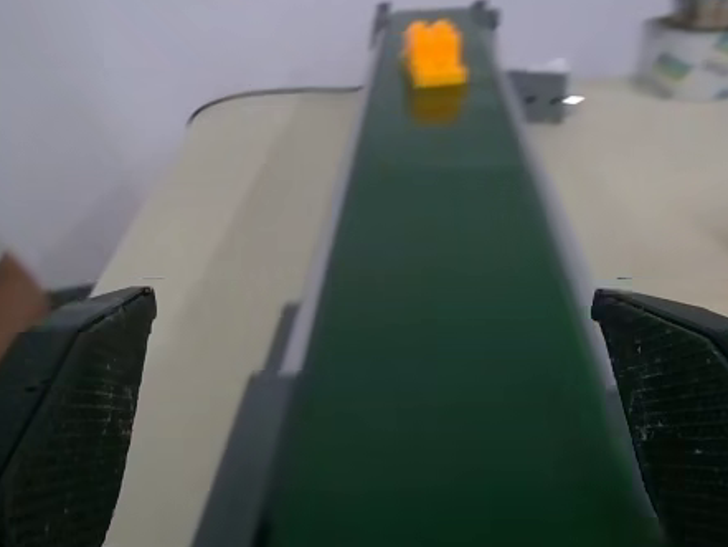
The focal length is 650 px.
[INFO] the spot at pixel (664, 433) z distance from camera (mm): 89
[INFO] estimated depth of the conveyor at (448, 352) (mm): 160
